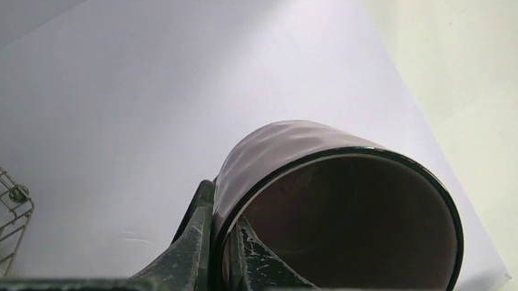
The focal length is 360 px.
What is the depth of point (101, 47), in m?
0.710
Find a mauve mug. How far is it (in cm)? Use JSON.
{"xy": [353, 213], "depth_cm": 19.1}
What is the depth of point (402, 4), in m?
0.790
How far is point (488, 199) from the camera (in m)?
0.797
